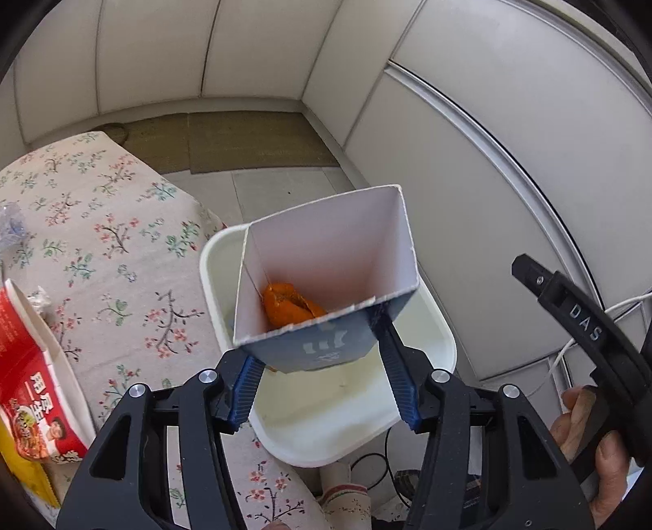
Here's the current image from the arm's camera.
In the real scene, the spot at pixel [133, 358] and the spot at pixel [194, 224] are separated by 5.7 inches, point to point.
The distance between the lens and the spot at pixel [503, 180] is 13.2 inches.
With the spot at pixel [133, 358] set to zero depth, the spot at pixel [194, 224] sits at 3.5 inches.
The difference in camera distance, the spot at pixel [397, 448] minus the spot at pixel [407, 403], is 12.6 inches.
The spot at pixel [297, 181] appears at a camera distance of 27.7 inches.
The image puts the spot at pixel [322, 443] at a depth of 6.7 inches.
